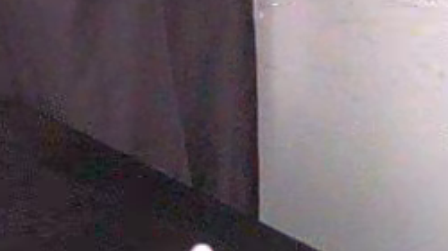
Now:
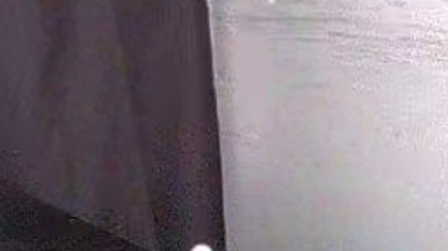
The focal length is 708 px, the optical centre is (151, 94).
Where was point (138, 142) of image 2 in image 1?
[174, 72]
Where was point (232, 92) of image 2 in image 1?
[271, 24]
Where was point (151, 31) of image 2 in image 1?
out of view
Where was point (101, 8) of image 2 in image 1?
out of view
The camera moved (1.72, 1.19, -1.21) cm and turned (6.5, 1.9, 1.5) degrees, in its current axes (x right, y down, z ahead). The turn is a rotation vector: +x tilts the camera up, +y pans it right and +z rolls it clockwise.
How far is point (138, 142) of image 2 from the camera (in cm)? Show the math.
In image 1: (174, 72)
Lens distortion: small
Without the rotation = (174, 72) rotated by (-6.5, -1.9, -1.5) degrees = (151, 152)
Parallax in x = 151 - 138 = 13 px
Pixels from centre = 151 - 151 = 0 px
Depth = (focal length * move right - pixels from centre * move ahead) / parallax = (708 * 1.72 - 0 * (-1.21)) / 13 = (1217.76 - 0) / 13 = 1217.76 / 13 = 93.7 cm
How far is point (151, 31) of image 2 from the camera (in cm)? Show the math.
In image 1: out of view, so can't triangulate
Estimated depth ~ 88.3 cm
